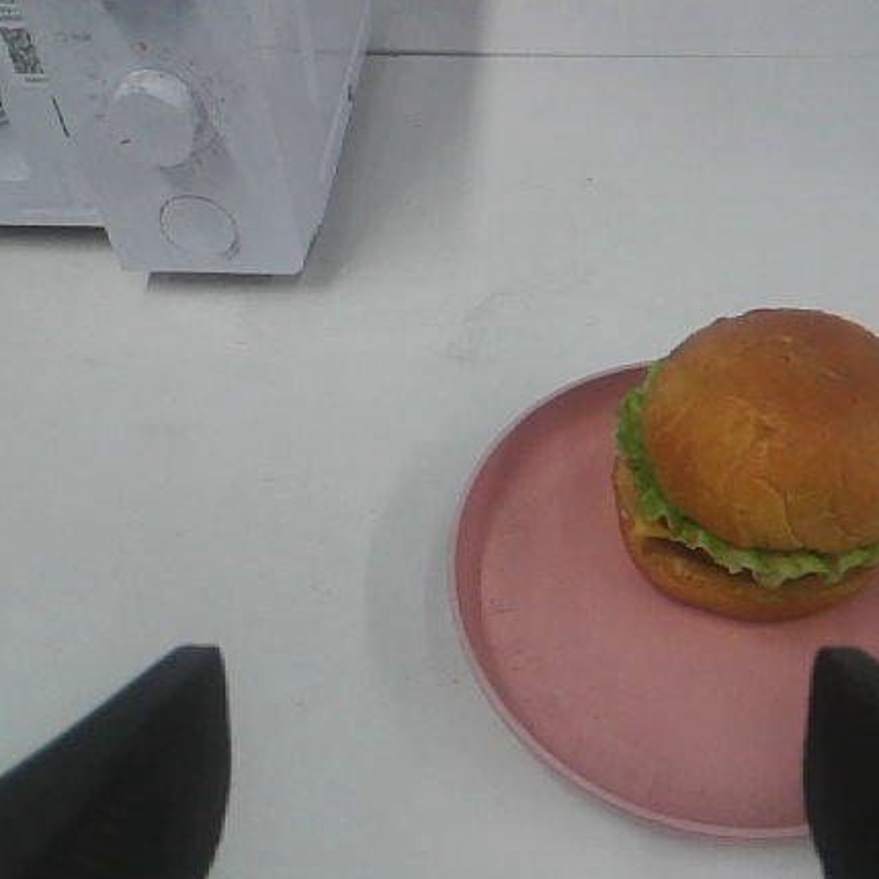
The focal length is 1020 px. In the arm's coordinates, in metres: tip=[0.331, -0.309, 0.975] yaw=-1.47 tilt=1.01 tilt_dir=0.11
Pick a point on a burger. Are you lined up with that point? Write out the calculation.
Burger: pixel (775, 459)
Going straight down, the gripper lands: below the picture
Gap right in the picture ≈ 0.087 m
Gap up in the picture ≈ 0.154 m
Picture right, in the arm's axes = (cos(yaw), sin(yaw)) = (cos(-1.47), sin(-1.47)) = (0.101, -0.995)
Picture up, in the arm's axes = (-sin(yaw), cos(yaw)) = (0.995, 0.101)
Move = gap right · picture right + gap up · picture up = 0.087 · (0.101, -0.995) + 0.154 · (0.995, 0.101) = (0.162, -0.071) m
Target = tip + move = (0.331, -0.309) + (0.162, -0.071) = (0.493, -0.380) m
Distance to move = √(0.162² + (-0.071)²) = 0.177 m
Lined up (within 0.02 m)? 0.177 ≥ 0.02, so no
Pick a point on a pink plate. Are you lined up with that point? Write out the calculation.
Pink plate: pixel (562, 656)
Going straight down, the gripper lands: below the picture
Gap right in the picture ≈ 0.020 m
Gap up in the picture ≈ 0.124 m
Picture right, in the arm's axes = (cos(yaw), sin(yaw)) = (cos(-1.47), sin(-1.47)) = (0.101, -0.995)
Picture up, in the arm's axes = (-sin(yaw), cos(yaw)) = (0.995, 0.101)
Move = gap right · picture right + gap up · picture up = 0.020 · (0.101, -0.995) + 0.124 · (0.995, 0.101) = (0.125, -0.007) m
Target = tip + move = (0.331, -0.309) + (0.125, -0.007) = (0.456, -0.316) m
Distance to move = √(0.125² + (-0.007)²) = 0.125 m
Lined up (within 0.02 m)? 0.125 ≥ 0.02, so no
